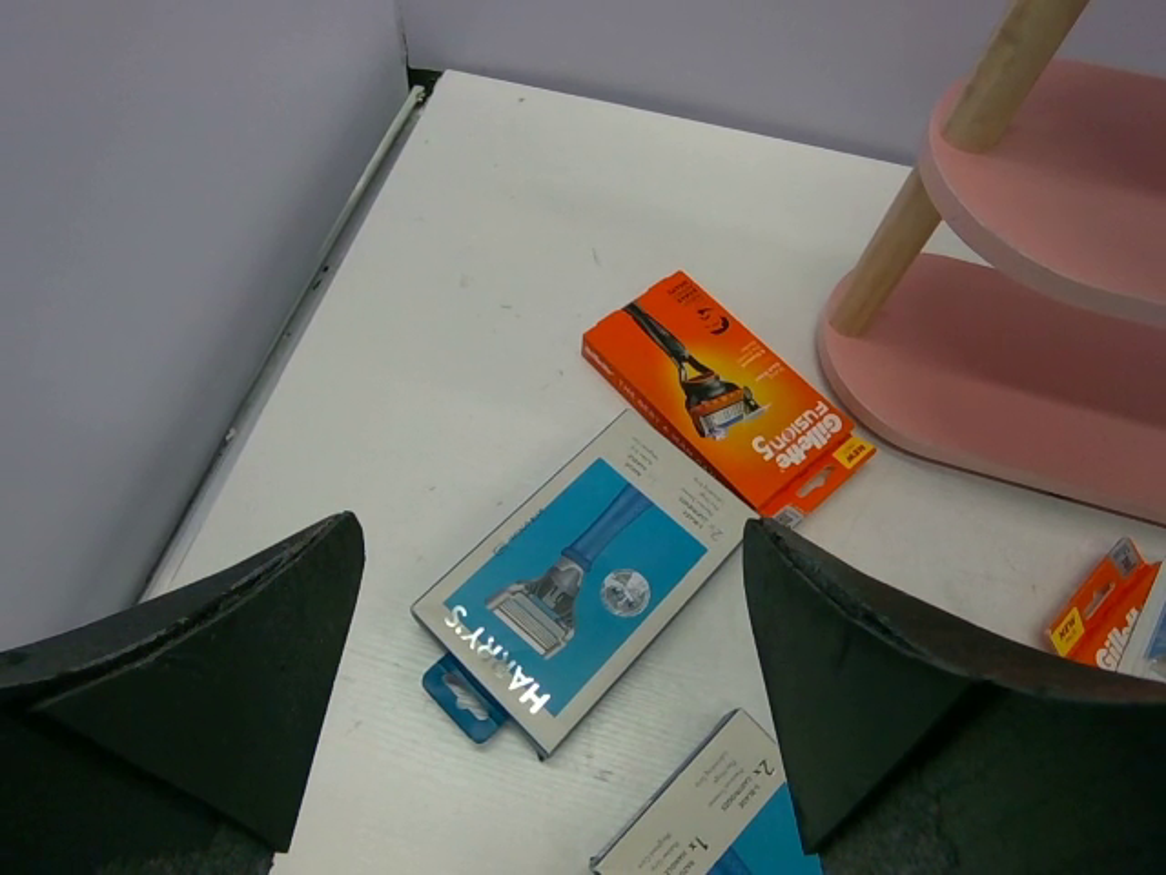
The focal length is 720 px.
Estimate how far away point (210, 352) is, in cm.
49.7
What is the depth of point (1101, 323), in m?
0.53
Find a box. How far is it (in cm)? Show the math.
Location: (552, 606)
Endpoints: (450, 713), (684, 455)
Size in pixels = √((684 - 450)² + (713 - 455)²) = 348 px
Real size ≈ 20.7 cm
Depth = focal length · real size / size in pixels = 720 · 20.7 / 348 = 42.8 cm
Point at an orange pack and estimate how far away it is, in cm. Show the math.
Location: (675, 350)
Endpoints: (623, 308), (831, 493)
Size in pixels = √((831 - 623)² + (493 - 308)²) = 278 px
Real size ≈ 19.4 cm
Depth = focal length · real size / size in pixels = 720 · 19.4 / 278 = 50.2 cm
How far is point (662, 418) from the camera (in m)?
0.49
